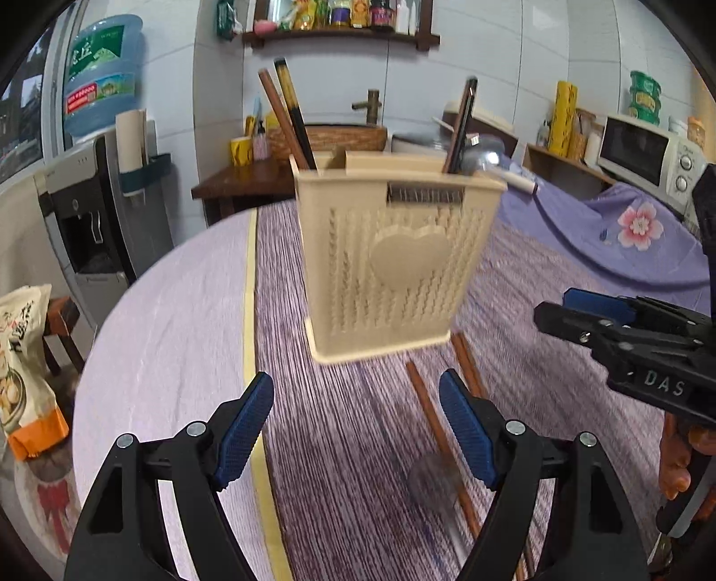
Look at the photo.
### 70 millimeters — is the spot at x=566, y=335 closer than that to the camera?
Nope.

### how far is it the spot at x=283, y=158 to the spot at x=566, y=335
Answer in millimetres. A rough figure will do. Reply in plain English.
Around 803 millimeters.

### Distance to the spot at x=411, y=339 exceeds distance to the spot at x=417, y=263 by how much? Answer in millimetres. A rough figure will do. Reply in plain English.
The spot at x=411, y=339 is 59 millimeters farther back.

